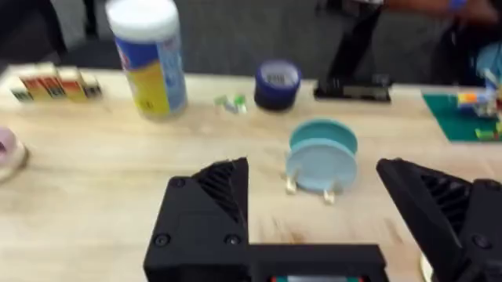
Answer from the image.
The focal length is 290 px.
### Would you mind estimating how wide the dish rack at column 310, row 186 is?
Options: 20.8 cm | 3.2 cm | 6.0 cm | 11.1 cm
11.1 cm

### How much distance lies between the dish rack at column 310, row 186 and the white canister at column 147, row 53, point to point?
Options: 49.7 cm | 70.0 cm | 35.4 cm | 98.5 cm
35.4 cm

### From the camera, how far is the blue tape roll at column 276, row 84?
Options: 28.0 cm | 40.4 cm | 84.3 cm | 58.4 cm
58.4 cm

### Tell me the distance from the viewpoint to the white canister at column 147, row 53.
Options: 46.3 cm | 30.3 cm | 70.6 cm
46.3 cm

